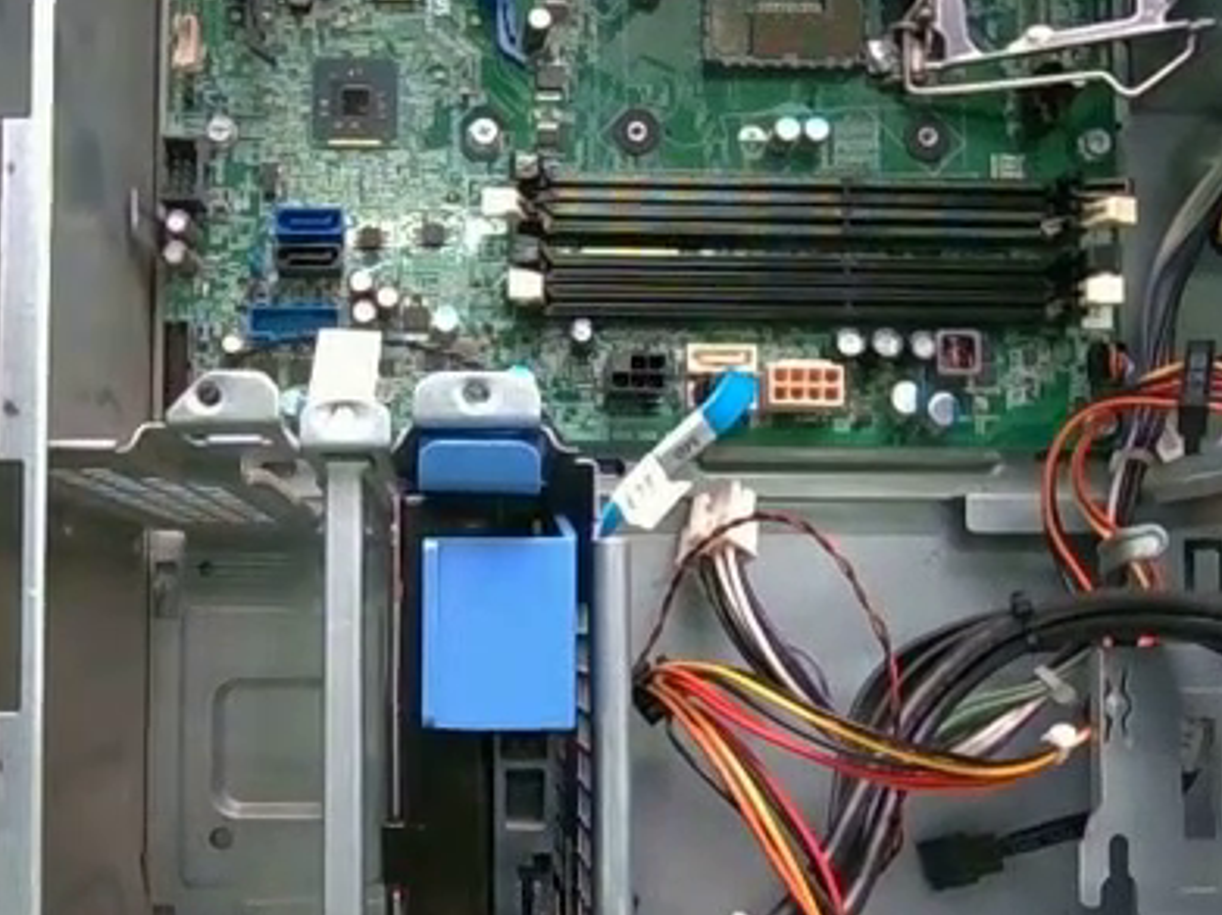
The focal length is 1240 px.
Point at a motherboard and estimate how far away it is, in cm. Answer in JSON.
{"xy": [535, 98], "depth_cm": 31.5}
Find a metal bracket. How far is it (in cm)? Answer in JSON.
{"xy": [932, 45], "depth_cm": 31.3}
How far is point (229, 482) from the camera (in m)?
0.212
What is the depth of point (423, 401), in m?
0.168
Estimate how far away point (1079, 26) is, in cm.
30.5
